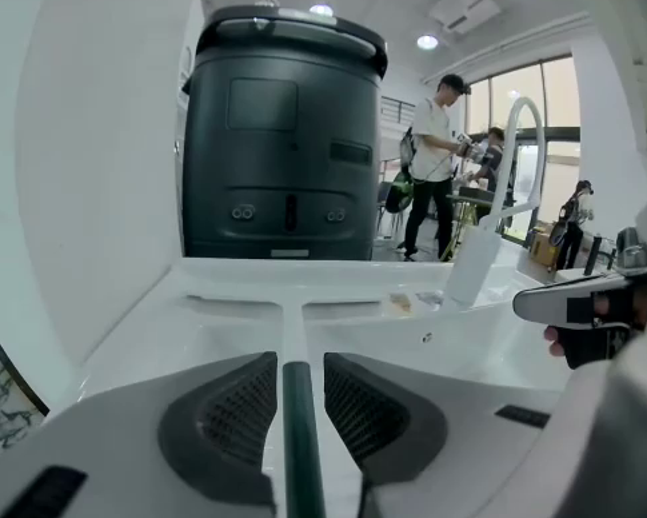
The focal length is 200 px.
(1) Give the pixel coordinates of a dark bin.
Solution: 283,142
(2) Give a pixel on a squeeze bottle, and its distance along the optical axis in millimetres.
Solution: I can't spot any squeeze bottle.
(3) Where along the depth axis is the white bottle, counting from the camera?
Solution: I can't answer that: there isn't a white bottle in the photo.
